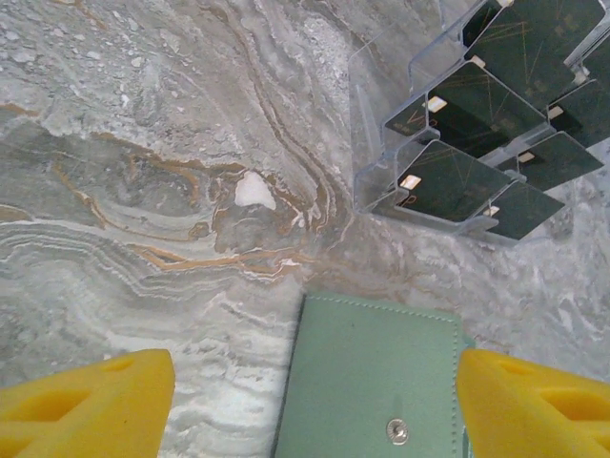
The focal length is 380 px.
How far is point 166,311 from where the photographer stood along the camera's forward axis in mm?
141

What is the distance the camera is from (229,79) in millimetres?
179

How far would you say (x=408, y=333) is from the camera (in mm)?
163

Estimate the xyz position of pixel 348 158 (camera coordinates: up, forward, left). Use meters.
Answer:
(0.042, 0.220, -0.023)

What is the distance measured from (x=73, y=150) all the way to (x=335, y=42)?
17.0cm

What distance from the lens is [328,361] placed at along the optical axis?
161 mm

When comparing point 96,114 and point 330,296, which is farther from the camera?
point 330,296

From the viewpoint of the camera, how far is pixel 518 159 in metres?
0.258

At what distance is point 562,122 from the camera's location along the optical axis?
256 mm

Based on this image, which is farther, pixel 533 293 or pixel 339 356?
pixel 533 293

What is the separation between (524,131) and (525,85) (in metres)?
0.029

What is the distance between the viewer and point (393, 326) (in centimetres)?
16.5

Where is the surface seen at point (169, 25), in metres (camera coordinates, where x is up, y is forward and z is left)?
(0.091, 0.165, 0.063)

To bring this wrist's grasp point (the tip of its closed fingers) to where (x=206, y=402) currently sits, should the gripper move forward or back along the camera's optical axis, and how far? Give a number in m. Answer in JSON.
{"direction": "forward", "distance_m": 0.050}

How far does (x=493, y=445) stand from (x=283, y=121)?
164 millimetres

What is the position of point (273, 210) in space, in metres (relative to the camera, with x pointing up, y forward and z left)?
(0.009, 0.180, 0.018)

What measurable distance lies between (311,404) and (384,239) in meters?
0.106

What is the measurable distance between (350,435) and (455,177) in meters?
0.150

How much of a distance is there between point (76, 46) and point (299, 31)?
12.2 cm

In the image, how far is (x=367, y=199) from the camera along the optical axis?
221 millimetres

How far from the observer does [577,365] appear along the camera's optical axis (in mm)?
367

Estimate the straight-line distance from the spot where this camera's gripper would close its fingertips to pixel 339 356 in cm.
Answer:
7.2

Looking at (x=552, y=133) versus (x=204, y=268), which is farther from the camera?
(x=552, y=133)

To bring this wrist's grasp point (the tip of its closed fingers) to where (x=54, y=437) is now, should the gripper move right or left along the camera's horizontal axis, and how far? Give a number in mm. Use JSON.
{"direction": "left", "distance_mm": 39}

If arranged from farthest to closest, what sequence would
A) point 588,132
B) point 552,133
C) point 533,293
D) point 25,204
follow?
point 533,293
point 588,132
point 552,133
point 25,204

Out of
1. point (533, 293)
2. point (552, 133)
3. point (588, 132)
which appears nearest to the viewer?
point (552, 133)

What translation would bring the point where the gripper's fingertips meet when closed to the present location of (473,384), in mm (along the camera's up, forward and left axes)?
(0, -8, -36)
